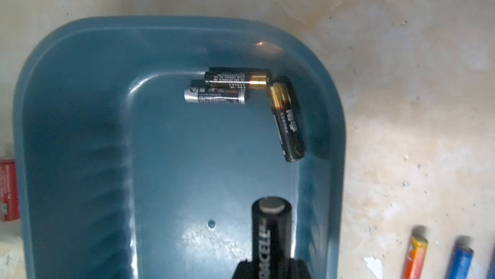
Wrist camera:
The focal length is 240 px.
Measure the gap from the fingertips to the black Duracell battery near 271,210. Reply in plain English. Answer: The black Duracell battery near 271,210 lies roughly 0.035 m from the fingertips.
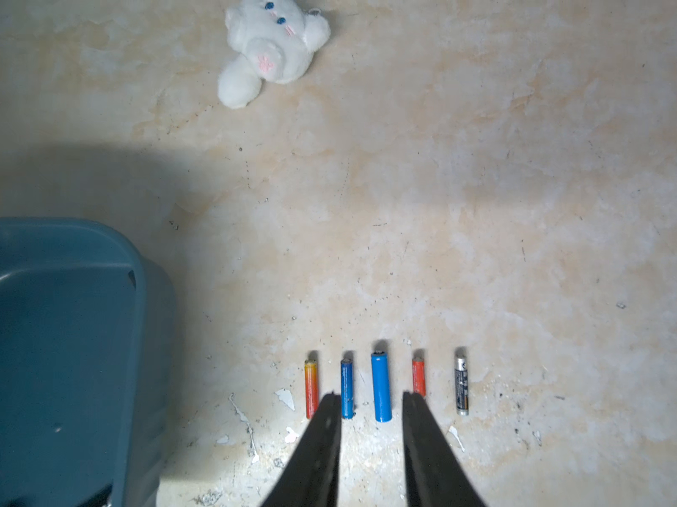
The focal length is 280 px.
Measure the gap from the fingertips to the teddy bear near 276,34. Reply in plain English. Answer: The teddy bear near 276,34 lies roughly 0.267 m from the fingertips.
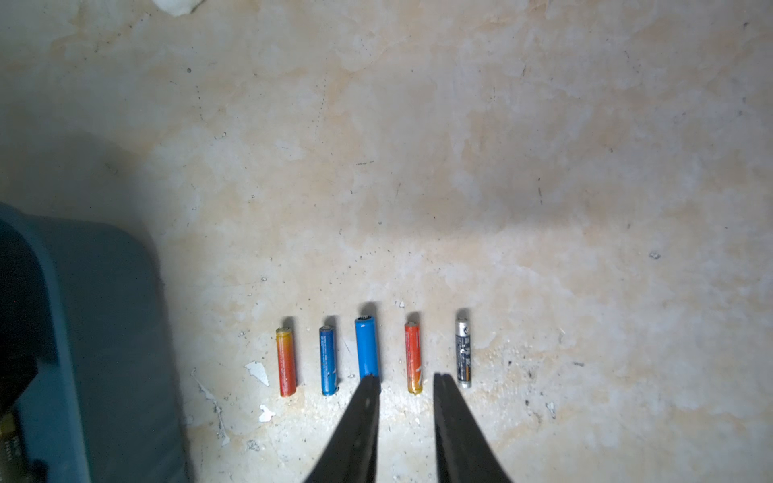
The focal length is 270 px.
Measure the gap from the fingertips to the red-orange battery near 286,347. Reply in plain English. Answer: The red-orange battery near 286,347 lies roughly 0.119 m from the fingertips.
